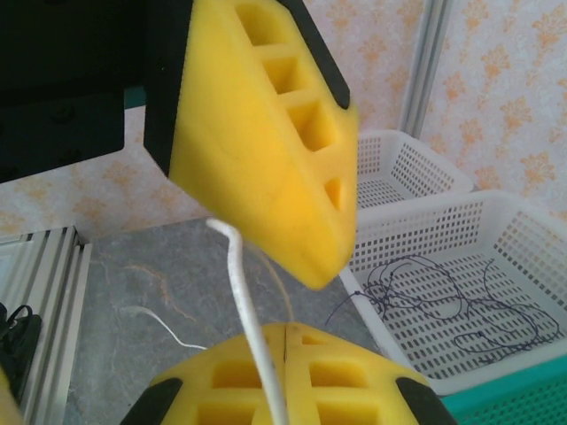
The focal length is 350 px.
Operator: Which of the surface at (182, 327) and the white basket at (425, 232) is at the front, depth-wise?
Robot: surface at (182, 327)
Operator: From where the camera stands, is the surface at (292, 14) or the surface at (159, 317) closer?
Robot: surface at (292, 14)
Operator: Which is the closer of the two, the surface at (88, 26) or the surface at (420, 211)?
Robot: surface at (88, 26)
